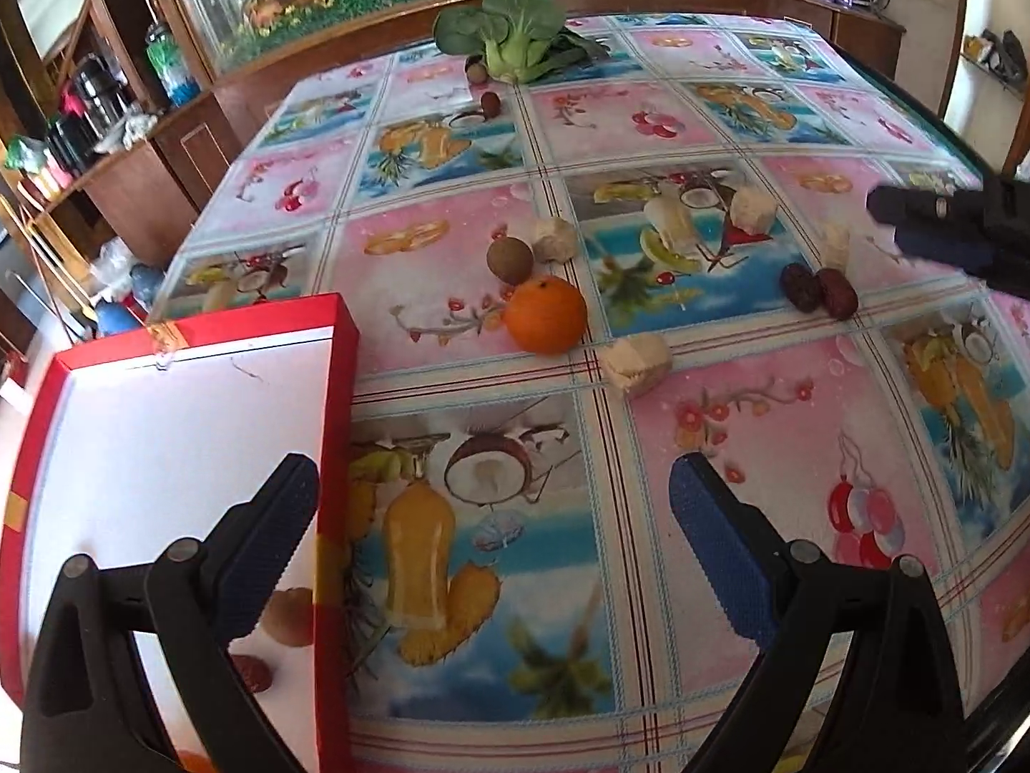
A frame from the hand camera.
| farther of the green leafy vegetable at [518, 31] and the brown round fruit at [840, 299] | The green leafy vegetable |
| width across the orange at [546, 315] | 33 millimeters |
